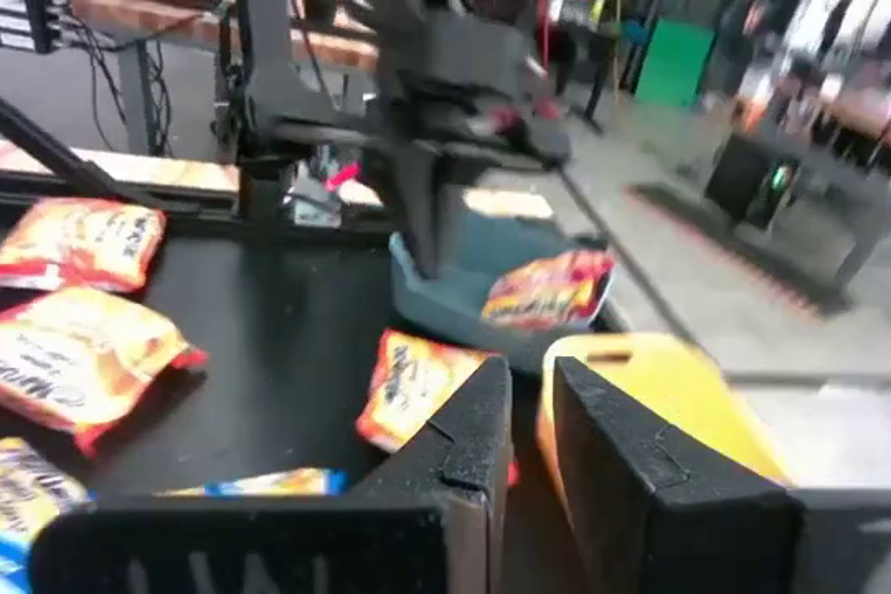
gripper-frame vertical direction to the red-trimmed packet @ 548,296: Down
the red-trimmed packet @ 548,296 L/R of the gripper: Right
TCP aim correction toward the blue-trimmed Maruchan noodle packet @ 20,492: 0.250 m left / 0.135 m down
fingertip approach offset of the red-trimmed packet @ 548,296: 0.372 m
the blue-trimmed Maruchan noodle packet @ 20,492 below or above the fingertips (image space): Below
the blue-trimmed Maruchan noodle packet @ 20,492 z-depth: 0.271 m
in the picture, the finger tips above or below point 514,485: Above
